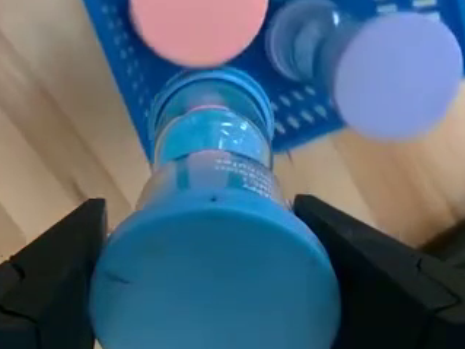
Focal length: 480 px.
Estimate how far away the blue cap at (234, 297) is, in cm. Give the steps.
Physical size ≈ 4.2 cm
Opposite edges: (91, 297), (338, 297)
Size in pixels = 338 − 91 = 247 px
Distance = focal length × physical size / size in pixels = 480 × 4.2 / 247 = 8.2 cm
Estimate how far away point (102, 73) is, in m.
0.251
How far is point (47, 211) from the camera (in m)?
0.264
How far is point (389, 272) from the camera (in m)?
0.070
